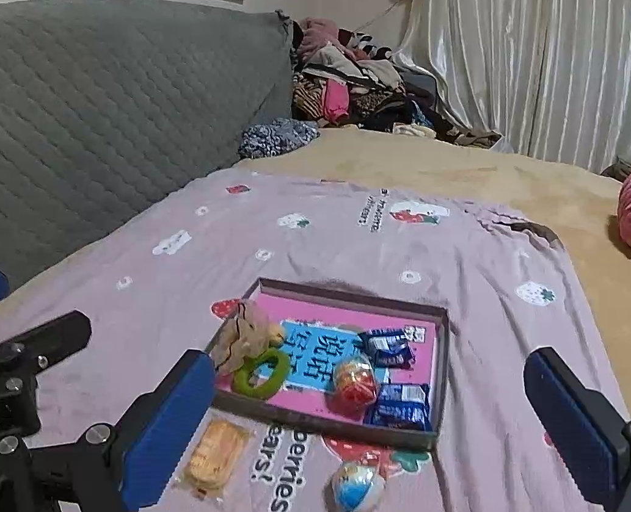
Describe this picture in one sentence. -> Black and blue gripper jaws reach over a bed, where a shallow box holds small packaged items and a green ring, with two more items lying in front of it.
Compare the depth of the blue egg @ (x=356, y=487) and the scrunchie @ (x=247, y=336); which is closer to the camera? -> the blue egg
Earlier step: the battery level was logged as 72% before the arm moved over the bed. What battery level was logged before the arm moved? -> 72%
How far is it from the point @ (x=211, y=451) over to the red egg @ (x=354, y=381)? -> 17.8 centimeters
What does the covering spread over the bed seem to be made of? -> Thin fabric
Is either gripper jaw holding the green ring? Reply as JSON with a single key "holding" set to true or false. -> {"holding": false}
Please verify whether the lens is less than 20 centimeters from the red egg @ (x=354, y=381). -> no
